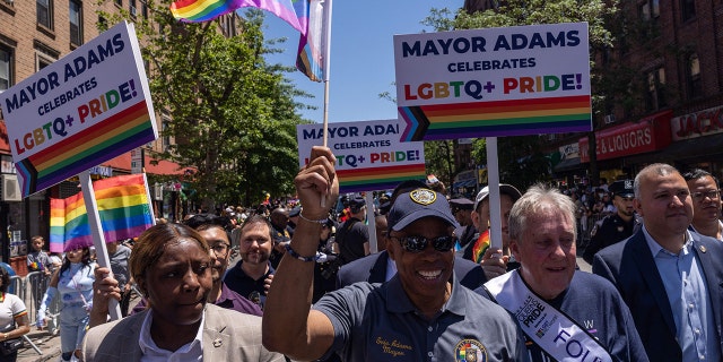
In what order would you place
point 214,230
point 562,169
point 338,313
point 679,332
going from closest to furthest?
point 338,313, point 679,332, point 214,230, point 562,169

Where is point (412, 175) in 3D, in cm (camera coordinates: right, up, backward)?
(66, 7, -793)

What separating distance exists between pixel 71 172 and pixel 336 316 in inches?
109

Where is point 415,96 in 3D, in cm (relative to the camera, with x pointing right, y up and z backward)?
(37, 59, -432)

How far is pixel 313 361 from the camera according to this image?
6.86 feet

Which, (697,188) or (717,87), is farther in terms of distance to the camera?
(717,87)

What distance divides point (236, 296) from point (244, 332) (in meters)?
1.09

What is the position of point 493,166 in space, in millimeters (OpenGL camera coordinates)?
(843, 90, -3963)

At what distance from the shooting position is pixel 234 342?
278cm

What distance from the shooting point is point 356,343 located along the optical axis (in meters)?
2.23

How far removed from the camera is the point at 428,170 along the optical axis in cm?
5241

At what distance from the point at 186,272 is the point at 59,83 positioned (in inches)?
88.8

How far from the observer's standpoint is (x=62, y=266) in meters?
7.49

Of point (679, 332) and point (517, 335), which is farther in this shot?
point (679, 332)

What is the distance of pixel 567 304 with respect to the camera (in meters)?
2.74

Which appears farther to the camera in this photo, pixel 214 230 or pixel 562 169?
pixel 562 169

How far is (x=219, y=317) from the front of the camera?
9.35 feet

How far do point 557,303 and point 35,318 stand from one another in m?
10.8

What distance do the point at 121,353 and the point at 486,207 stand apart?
2.99 metres

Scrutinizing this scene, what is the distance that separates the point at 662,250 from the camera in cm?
347

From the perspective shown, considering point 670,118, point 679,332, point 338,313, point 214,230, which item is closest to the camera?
point 338,313

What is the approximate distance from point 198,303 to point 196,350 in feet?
0.67

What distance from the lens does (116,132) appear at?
4.10 m
